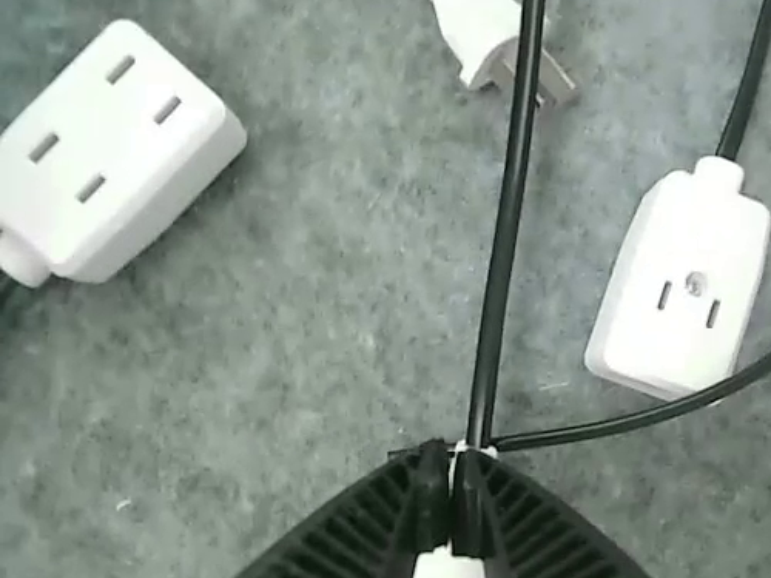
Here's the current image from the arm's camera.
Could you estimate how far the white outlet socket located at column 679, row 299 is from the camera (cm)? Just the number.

15.5

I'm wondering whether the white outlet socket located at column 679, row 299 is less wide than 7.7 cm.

Yep.

